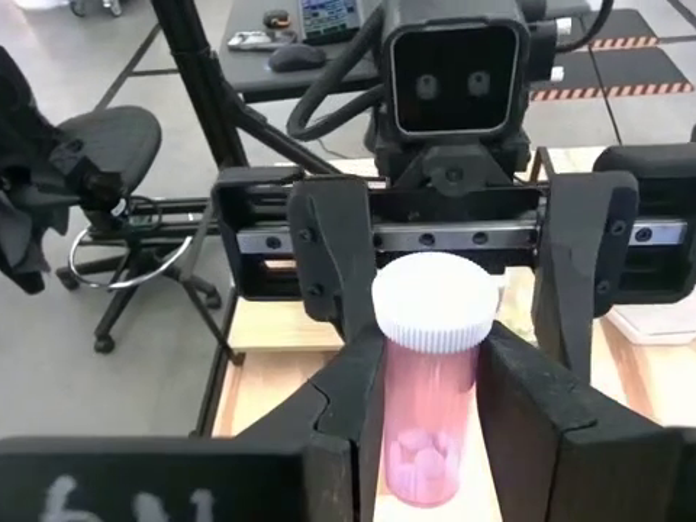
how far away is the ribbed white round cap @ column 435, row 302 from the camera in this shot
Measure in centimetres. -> 9 centimeters
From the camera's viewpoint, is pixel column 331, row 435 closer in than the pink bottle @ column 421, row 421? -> Yes
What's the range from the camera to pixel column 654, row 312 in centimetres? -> 52 centimeters
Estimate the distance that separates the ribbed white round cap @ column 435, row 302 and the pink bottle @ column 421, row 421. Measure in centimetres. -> 3 centimeters
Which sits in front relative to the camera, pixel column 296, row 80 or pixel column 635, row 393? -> Pixel column 635, row 393
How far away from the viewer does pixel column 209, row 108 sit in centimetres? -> 60 centimeters
